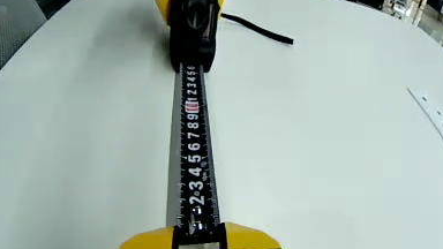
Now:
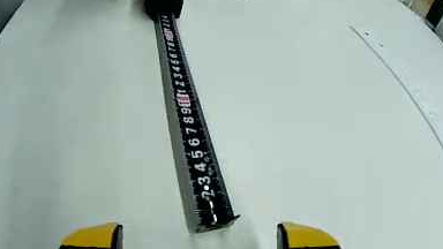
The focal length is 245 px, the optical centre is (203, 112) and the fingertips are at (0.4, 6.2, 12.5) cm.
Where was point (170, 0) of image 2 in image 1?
[198, 48]
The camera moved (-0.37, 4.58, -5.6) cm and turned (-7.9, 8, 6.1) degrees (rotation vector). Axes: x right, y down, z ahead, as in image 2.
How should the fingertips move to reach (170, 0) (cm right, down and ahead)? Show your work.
In image 1: (198, 48)
Lens distortion: too large to triangulate
Estimated depth ≈ 27.2 cm
Right of the camera ≈ -4.0 cm
Down from the camera ≈ -13.5 cm
From the fingertips = (right, down, depth) - fingertips = (-4.0, -13.5, 27.2) - (0.4, 6.2, 12.5) = (-4.4, -19.7, 14.7) cm
If I closed now, would that point be between the fingertips? no
